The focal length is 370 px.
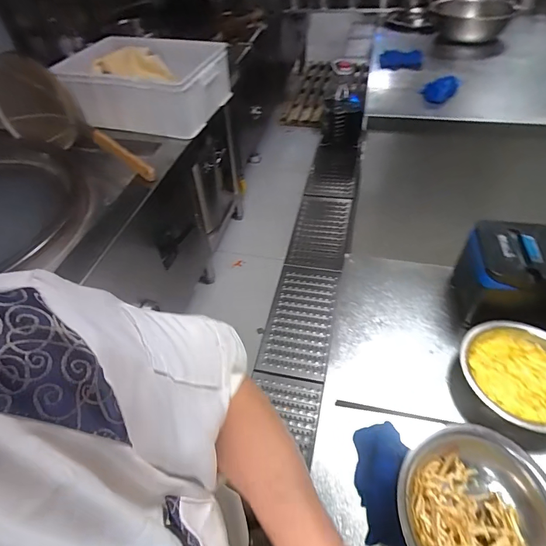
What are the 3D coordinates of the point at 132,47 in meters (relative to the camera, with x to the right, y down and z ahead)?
(-0.457, -0.737, 1.215)

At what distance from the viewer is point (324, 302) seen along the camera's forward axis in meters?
1.784

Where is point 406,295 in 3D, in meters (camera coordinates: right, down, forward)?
(0.256, 0.043, 0.715)

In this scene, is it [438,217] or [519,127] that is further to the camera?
[438,217]

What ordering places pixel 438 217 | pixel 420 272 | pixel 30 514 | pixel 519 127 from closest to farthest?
pixel 30 514, pixel 420 272, pixel 519 127, pixel 438 217

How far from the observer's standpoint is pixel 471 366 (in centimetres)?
58.2

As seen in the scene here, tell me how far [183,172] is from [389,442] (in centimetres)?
95.9

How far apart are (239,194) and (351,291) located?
5.241ft

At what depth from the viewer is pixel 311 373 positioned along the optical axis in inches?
59.41

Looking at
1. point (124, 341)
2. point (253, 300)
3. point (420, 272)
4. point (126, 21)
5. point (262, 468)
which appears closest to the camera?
point (124, 341)

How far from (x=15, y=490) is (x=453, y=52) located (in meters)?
1.989

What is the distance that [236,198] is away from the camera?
221.7 cm

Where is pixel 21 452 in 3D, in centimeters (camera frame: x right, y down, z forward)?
(-11.2, 8.0, 16.5)

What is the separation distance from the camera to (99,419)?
18.7 cm

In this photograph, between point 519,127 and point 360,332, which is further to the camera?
point 519,127

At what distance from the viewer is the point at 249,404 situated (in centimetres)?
32.0

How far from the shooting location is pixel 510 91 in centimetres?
141.3

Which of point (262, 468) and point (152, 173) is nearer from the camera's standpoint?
point (262, 468)

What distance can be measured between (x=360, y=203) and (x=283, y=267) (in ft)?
2.012

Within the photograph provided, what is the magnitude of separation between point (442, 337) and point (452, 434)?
0.204 m

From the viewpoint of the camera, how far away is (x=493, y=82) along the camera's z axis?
1367 millimetres

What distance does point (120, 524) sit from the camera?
0.650ft

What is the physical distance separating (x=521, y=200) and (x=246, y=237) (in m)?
1.317
